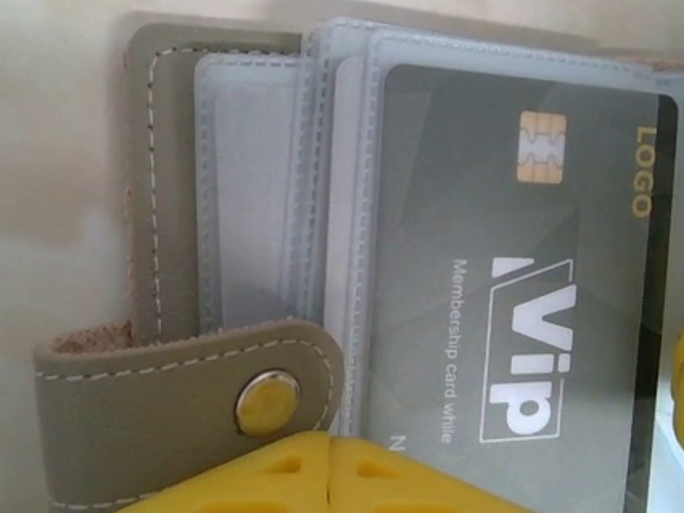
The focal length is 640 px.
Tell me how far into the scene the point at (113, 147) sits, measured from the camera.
9.0 centimeters.

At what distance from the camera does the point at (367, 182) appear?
9.1 centimeters.

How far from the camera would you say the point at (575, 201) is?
10.2 centimeters.

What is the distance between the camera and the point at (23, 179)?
8.6 centimeters.

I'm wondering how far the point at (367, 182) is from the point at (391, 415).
3.5 centimeters.

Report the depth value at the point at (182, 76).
9.1 centimeters.

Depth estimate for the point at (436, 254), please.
9.5 centimeters.

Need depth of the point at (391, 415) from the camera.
9.6 centimeters.

